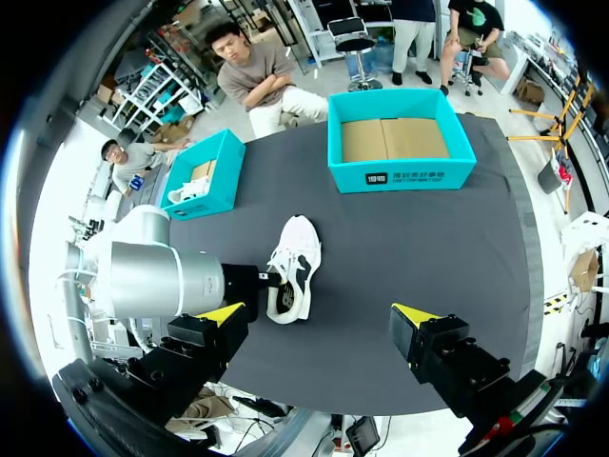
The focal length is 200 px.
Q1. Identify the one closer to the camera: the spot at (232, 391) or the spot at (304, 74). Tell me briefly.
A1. Closer: the spot at (232, 391)

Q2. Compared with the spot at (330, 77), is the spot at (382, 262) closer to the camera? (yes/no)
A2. Yes

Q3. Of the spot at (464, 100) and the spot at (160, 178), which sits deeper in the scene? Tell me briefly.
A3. The spot at (464, 100), by depth.

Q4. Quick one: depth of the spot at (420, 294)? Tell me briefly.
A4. Maybe 44.1 cm.

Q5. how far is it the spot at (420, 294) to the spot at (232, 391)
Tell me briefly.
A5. Somewhere around 155.8 cm.

